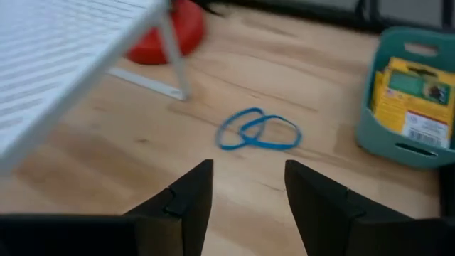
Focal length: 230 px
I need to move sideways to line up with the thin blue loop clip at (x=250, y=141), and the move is 1.7 cm right.
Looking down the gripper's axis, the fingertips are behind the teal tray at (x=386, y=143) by 11.3 cm.
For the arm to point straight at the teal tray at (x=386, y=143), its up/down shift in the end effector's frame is 3.8 cm down.
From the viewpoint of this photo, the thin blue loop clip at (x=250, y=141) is 28.0 cm away.
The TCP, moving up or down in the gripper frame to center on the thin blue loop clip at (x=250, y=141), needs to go 5.7 cm down.
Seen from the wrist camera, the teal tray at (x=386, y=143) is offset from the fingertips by 14.7 cm right.
